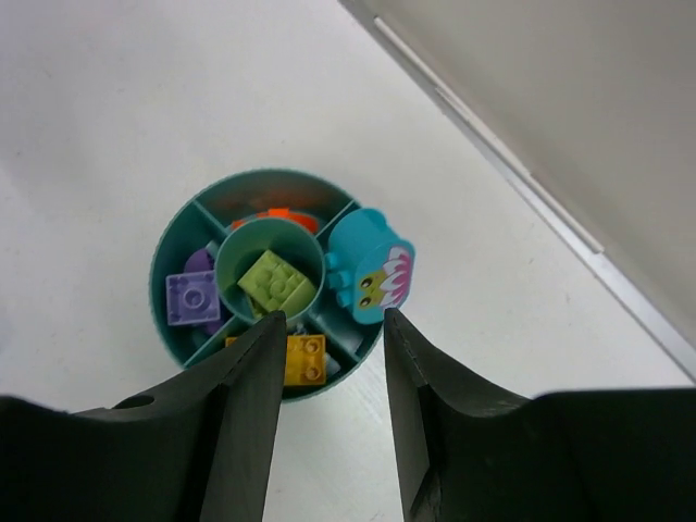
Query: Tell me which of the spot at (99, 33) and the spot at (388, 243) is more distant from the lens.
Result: the spot at (99, 33)
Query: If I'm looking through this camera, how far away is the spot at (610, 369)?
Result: 0.369m
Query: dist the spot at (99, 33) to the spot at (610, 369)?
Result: 0.561m
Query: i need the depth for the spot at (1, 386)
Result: 0.321m
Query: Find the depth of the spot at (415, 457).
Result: 0.075m
